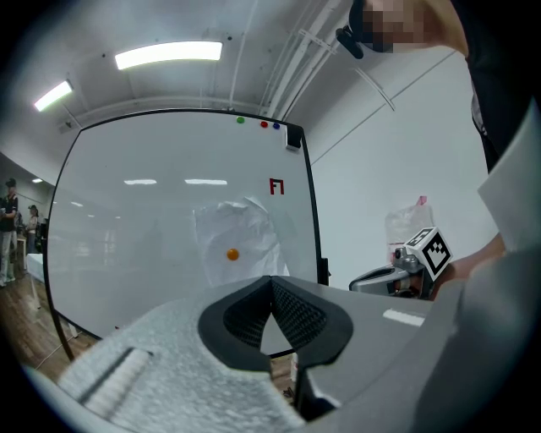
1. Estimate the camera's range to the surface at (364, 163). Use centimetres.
~89.5 cm
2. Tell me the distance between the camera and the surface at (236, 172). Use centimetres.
~38.8 cm
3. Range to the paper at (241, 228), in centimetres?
~34.9 cm
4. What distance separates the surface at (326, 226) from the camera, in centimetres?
~131.0 cm
